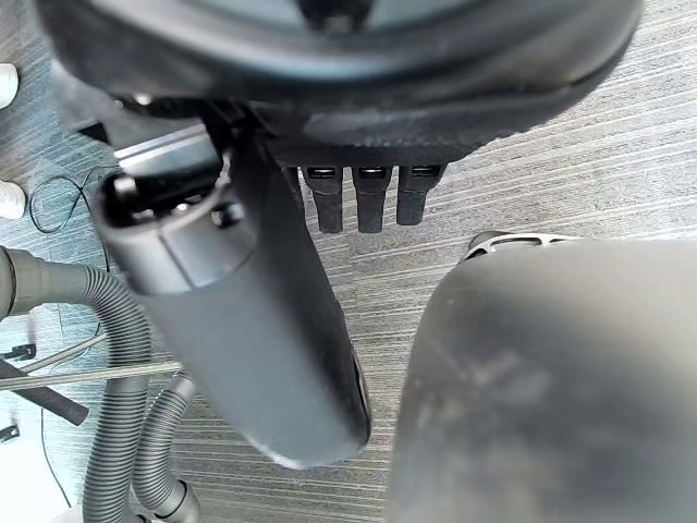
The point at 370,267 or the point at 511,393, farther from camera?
Out of the point at 370,267 and the point at 511,393, the one further from the camera is the point at 370,267.
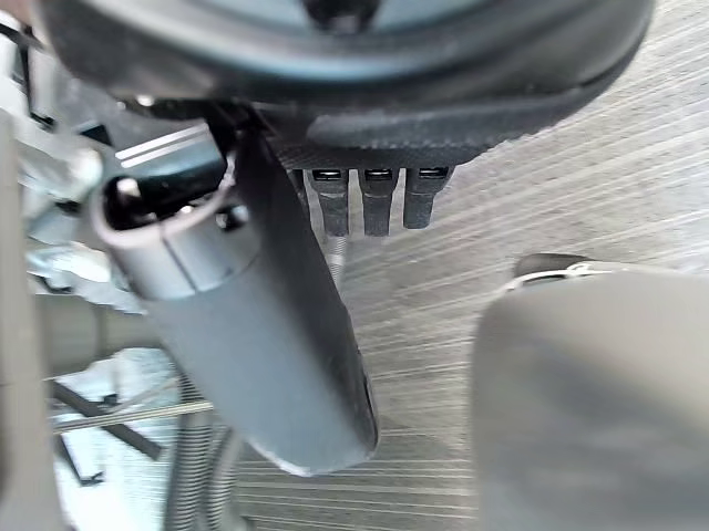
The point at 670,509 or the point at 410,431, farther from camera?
Out of the point at 670,509 and the point at 410,431, the one further from the camera is the point at 410,431.
